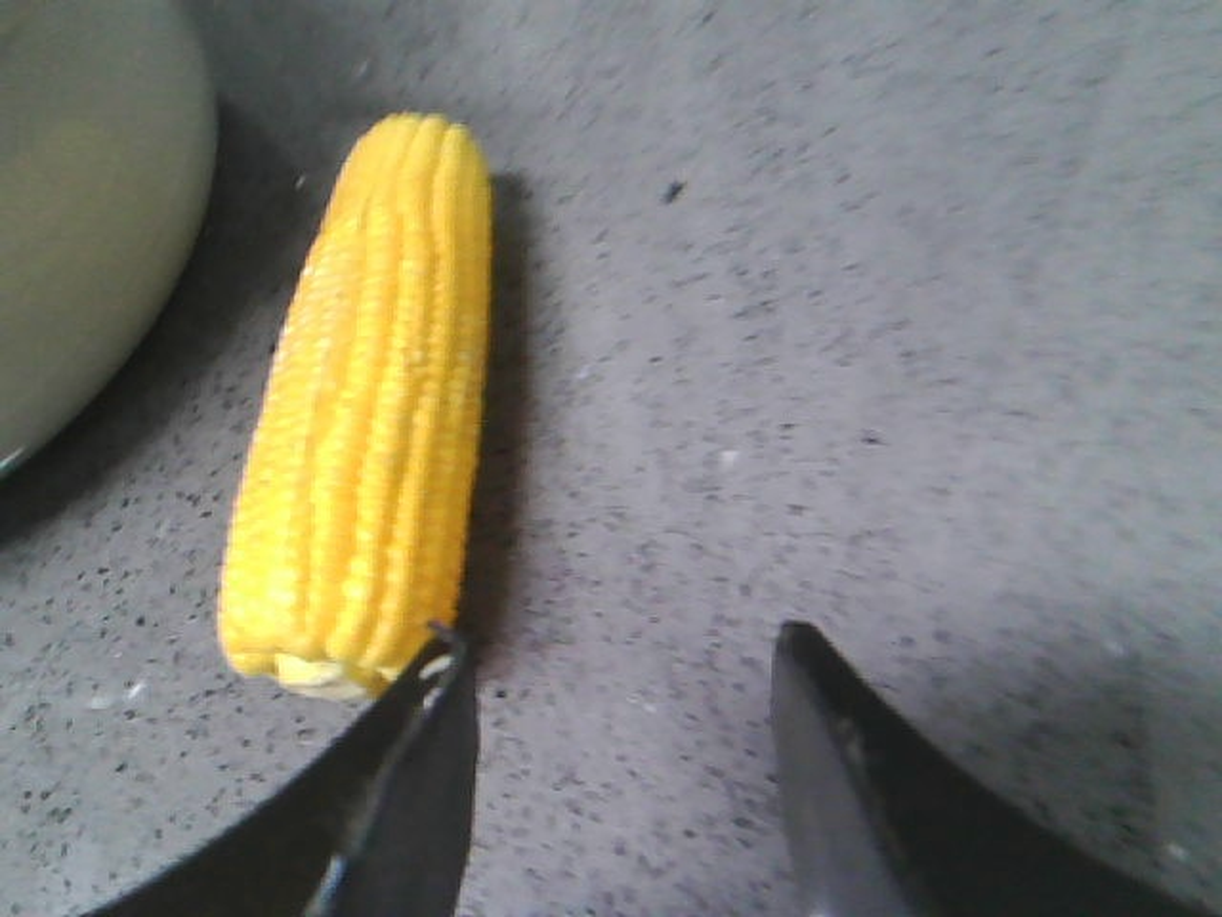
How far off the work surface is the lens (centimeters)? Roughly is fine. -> The camera is at 22cm.
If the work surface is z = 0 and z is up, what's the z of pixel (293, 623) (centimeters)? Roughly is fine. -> Its height is 4cm.
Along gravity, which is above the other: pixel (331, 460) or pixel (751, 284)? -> It's pixel (331, 460).
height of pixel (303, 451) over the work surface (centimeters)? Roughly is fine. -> It's 5cm up.
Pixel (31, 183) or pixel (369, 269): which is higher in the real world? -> It's pixel (31, 183).
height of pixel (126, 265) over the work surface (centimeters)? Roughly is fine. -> Its height is 4cm.
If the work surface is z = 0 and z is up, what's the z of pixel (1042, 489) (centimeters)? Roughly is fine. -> Its height is 0cm.
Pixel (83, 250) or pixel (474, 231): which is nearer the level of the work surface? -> It's pixel (474, 231).
